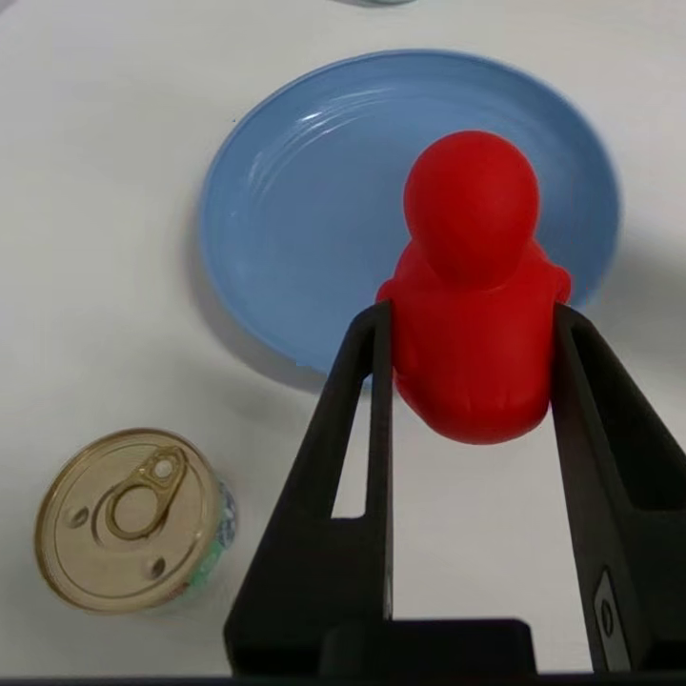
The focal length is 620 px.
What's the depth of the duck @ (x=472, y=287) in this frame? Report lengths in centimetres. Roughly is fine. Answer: 11
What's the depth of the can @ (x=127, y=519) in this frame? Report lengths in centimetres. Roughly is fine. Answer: 22
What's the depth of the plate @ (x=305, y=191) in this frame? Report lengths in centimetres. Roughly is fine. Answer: 32
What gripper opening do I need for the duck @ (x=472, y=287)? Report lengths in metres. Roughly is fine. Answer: 0.03
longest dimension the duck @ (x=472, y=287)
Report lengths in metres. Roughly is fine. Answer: 0.05
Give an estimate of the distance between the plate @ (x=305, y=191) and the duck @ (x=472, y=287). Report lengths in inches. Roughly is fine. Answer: 9
